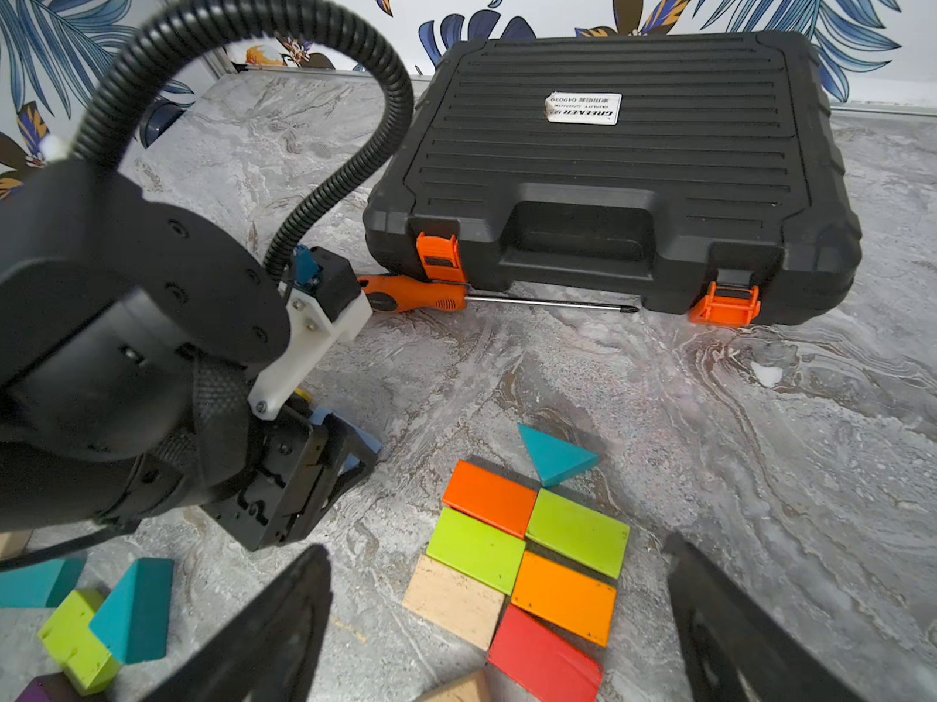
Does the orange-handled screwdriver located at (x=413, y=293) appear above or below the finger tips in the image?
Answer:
Above.
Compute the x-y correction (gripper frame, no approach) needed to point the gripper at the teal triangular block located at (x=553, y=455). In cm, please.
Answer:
3.2 cm right, then 9.1 cm down.
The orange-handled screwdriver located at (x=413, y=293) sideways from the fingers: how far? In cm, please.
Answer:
8.1 cm left.
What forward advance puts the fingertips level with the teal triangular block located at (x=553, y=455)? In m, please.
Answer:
0.140 m.
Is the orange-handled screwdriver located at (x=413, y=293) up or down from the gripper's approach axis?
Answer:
Down.
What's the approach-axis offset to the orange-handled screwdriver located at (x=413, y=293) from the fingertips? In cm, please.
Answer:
26.6 cm.
